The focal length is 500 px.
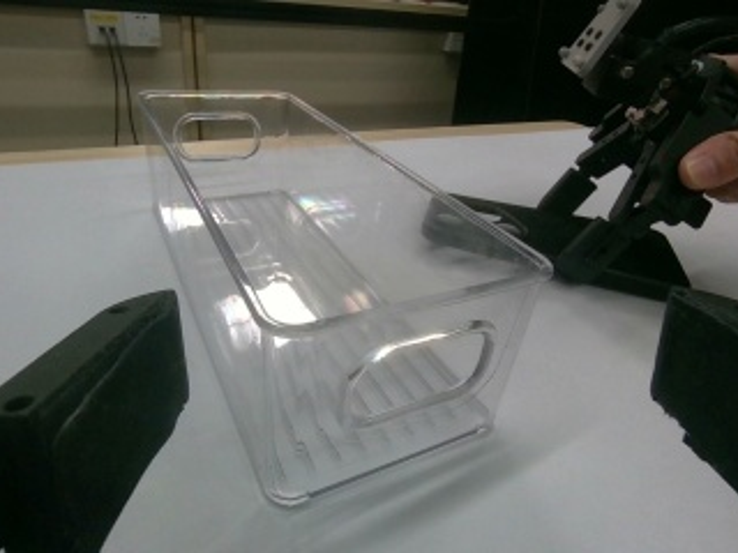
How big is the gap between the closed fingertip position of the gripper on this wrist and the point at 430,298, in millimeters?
32

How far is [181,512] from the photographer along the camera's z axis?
0.16 m

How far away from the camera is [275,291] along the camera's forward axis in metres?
0.27

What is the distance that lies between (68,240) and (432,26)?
140.5 centimetres

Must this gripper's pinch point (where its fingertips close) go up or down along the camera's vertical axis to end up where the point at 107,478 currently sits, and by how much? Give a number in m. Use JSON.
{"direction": "down", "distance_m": 0.021}

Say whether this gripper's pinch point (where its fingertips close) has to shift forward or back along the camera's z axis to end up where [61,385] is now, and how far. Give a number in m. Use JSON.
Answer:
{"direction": "back", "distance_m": 0.052}

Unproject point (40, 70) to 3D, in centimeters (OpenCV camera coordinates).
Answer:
(-81.3, -51.1, 122.8)

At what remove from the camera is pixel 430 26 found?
145.3cm

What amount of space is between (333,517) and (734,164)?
0.24m

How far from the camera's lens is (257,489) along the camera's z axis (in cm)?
17.3

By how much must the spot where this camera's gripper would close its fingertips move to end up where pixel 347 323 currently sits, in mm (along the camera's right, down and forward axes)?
(-16, 5, 19)

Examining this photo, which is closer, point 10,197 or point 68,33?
point 10,197

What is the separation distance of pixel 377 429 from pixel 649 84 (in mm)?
235

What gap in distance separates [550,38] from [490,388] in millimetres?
1525

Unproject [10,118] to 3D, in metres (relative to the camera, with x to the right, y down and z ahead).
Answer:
(-0.902, -0.397, 1.249)

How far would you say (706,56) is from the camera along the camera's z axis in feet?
0.83

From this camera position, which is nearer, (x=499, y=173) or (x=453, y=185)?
(x=453, y=185)

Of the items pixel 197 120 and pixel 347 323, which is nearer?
pixel 347 323

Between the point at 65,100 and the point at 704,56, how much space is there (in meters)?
1.45

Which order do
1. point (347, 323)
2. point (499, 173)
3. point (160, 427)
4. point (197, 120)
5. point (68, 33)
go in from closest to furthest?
1. point (160, 427)
2. point (347, 323)
3. point (197, 120)
4. point (499, 173)
5. point (68, 33)

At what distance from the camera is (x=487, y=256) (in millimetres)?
190

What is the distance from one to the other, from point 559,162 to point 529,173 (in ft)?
0.21

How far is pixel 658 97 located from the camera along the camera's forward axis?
26.5 cm

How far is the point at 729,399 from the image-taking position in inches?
2.88

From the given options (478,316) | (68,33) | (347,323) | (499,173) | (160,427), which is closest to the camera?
(160,427)

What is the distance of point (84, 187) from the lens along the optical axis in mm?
356

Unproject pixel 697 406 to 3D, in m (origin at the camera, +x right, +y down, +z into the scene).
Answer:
(0.053, 0.021, 0.080)
